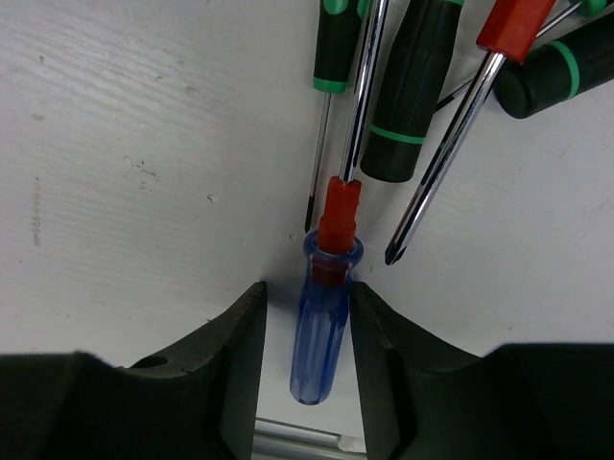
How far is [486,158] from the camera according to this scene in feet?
0.407

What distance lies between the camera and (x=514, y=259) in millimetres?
144

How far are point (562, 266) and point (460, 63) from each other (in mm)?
91

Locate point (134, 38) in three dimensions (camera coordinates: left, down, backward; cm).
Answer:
(5.0, -5.5, -10.5)

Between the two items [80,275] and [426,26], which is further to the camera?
[80,275]

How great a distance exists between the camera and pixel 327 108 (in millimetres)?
114

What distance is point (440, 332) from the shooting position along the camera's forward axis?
0.163 meters

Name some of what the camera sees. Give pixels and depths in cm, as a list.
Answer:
- red-handled screwdriver (513, 24): 9.1 cm

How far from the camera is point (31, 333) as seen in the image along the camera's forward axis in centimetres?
16.1

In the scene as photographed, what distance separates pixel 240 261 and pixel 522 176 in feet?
0.343

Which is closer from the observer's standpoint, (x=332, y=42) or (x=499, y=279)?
(x=332, y=42)

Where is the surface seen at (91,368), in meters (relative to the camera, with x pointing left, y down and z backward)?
(0.022, 0.013, -0.037)

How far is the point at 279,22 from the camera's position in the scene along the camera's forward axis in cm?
10.4

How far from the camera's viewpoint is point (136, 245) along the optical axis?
0.140 metres

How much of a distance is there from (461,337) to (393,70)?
0.391 feet

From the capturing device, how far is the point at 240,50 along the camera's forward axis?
0.352 ft

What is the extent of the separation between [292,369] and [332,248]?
0.068m
